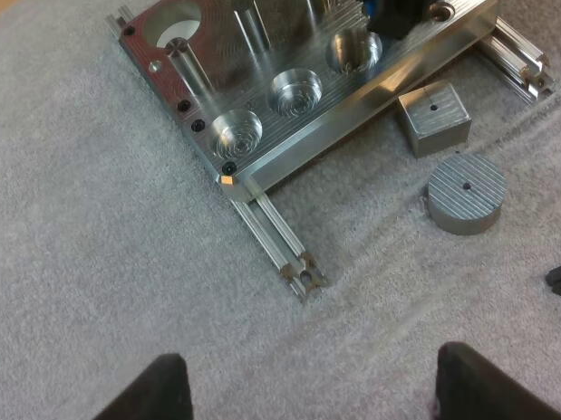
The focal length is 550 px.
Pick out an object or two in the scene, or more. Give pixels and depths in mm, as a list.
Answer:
- white mat [95,262]: 444 mm

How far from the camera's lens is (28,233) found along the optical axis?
1.544 ft

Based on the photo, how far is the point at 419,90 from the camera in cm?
40.5

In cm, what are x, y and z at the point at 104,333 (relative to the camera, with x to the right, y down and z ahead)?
(-13.2, 9.3, 41.8)

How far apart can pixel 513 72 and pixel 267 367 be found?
277mm

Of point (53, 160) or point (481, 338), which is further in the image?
point (53, 160)

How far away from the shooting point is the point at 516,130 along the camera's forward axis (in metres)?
0.407

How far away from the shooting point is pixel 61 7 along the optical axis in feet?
1.881

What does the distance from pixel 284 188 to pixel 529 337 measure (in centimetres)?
20.1

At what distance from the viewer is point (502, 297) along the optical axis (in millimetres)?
363

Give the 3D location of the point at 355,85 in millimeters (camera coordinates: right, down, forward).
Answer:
(53, -87, 388)

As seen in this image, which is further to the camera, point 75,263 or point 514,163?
point 75,263

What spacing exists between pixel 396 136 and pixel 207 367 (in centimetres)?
22.3

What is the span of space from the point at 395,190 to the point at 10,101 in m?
0.377

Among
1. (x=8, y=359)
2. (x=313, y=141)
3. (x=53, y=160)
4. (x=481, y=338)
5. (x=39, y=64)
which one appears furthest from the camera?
(x=39, y=64)

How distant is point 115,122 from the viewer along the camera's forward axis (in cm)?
49.7

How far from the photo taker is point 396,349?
365 mm

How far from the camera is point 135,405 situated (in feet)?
0.264
